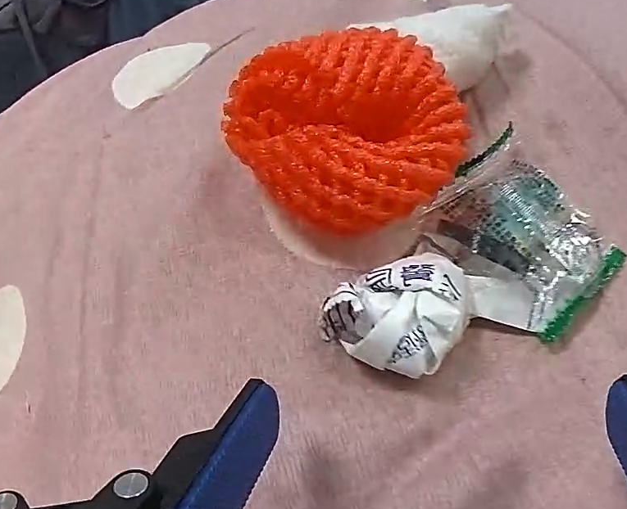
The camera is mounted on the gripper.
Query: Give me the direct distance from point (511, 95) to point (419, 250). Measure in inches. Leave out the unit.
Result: 3.7
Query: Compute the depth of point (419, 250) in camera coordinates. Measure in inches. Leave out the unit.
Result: 7.1
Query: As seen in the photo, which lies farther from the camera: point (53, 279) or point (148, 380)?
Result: point (53, 279)
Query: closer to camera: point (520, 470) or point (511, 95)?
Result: point (520, 470)
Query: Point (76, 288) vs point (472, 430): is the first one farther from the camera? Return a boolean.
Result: true
